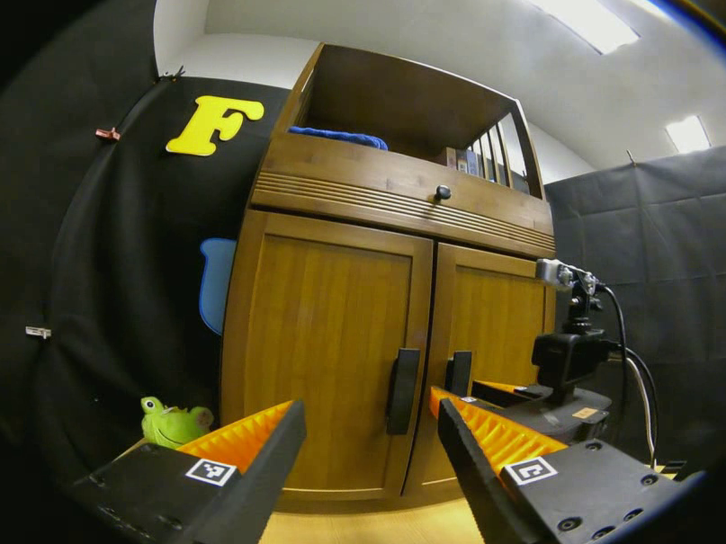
Range to the black vertical handle at 403,390? Reply in plain English.
The camera sees the black vertical handle at 403,390 at a depth of 337 millimeters.
camera to the small knob at 442,192 distance pls
Reply in plain English.
Along the camera's viewing axis, the small knob at 442,192 is 412 millimeters out.
Distance from the small knob at 442,192 to the green frog toy at 173,423? Reply in plain English.
Measured point to point, the green frog toy at 173,423 and the small knob at 442,192 are 613 millimeters apart.
